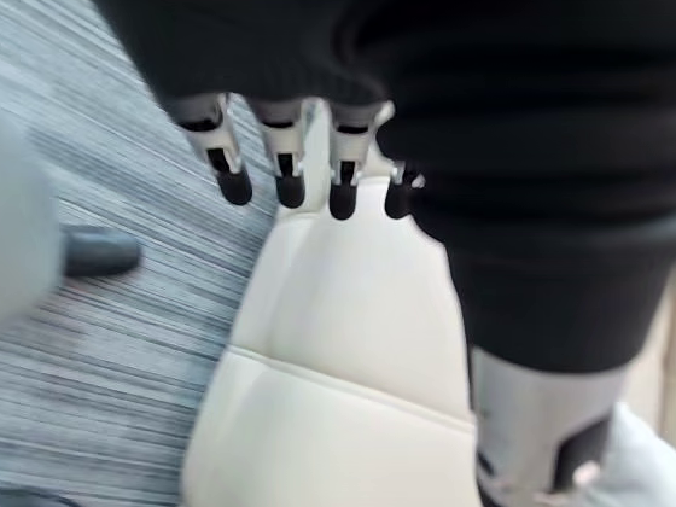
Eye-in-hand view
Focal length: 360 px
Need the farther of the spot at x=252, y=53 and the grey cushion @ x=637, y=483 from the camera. The grey cushion @ x=637, y=483
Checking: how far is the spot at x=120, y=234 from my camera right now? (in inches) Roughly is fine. Approximately 20 inches
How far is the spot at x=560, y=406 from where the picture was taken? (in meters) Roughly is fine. Approximately 0.06 meters
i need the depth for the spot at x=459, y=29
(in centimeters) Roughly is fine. Approximately 5 centimeters
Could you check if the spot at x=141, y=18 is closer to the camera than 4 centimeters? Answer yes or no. No
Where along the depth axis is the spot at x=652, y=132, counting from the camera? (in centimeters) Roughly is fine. Approximately 4 centimeters
